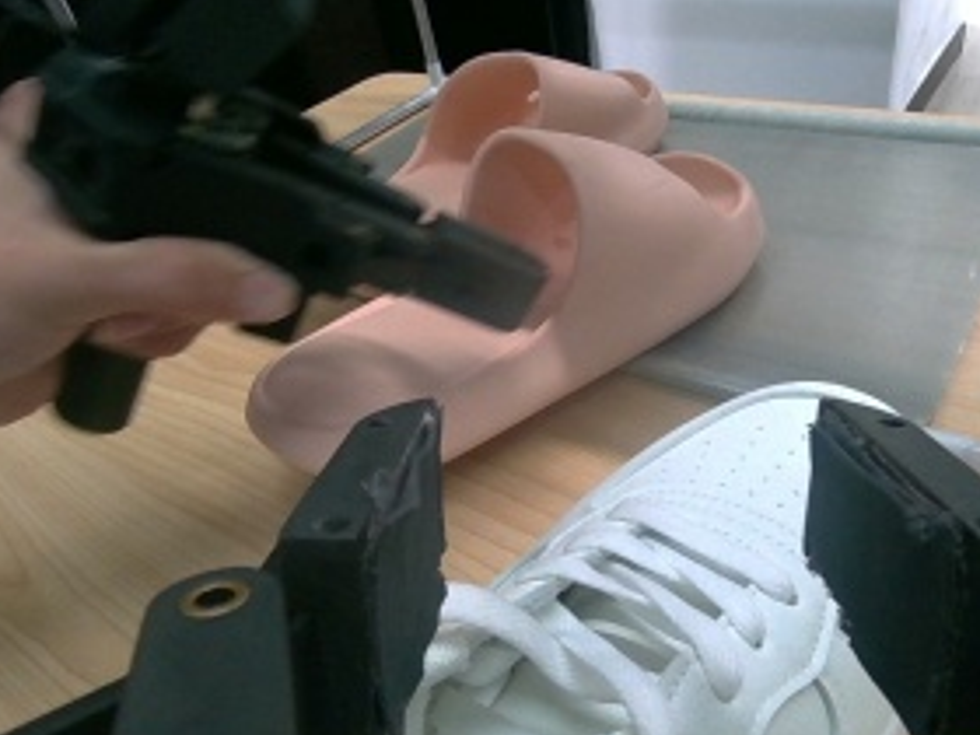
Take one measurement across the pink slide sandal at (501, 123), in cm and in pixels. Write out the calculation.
True span ≈ 14.2 cm
Endpoints: (414, 150), (644, 79)
Span in the image = sqrt((644 - 414)^2 + (150 - 79)^2) = 241 px
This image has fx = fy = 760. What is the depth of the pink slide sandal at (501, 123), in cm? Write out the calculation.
Depth = focal length * true span / span in the image = 760 * 14.2 / 241 = 44.8 cm
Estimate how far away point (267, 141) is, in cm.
21.5
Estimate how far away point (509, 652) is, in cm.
15.5
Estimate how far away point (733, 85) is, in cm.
174.7
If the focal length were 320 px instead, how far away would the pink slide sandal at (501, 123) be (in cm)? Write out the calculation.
Depth = focal length * true span / span in the image = 320 * 14.2 / 241 = 18.9 cm
